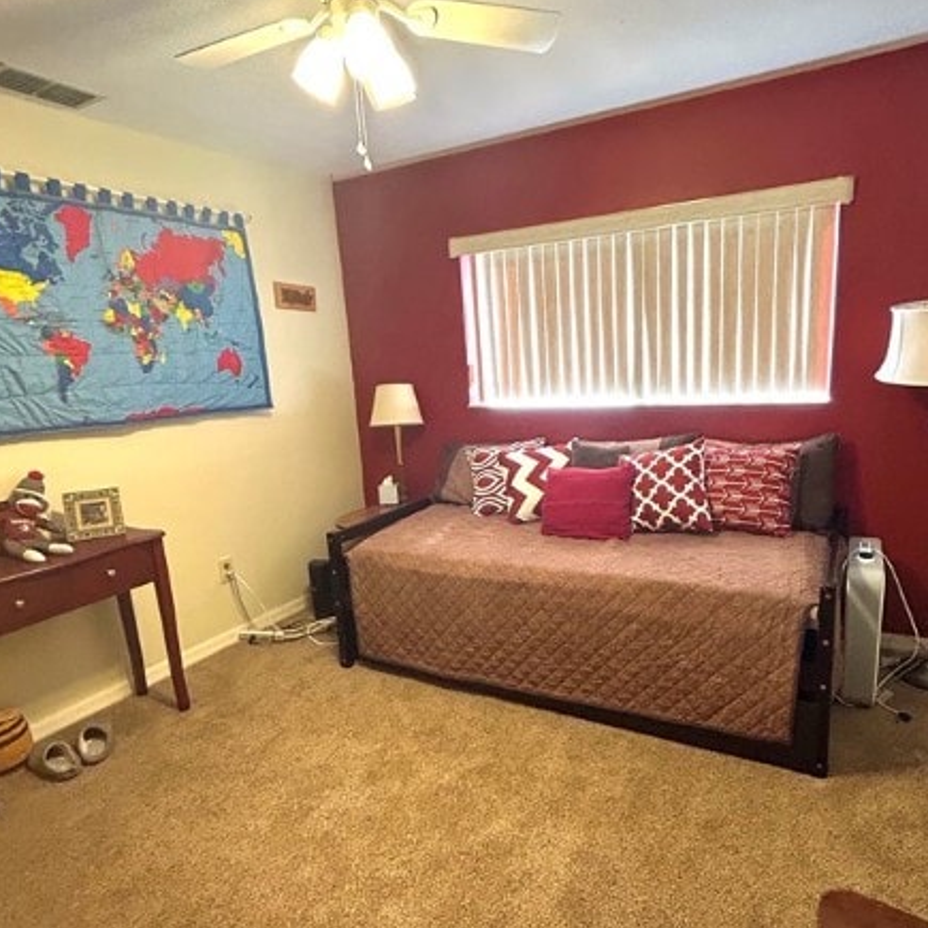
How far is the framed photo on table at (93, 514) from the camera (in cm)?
260.2
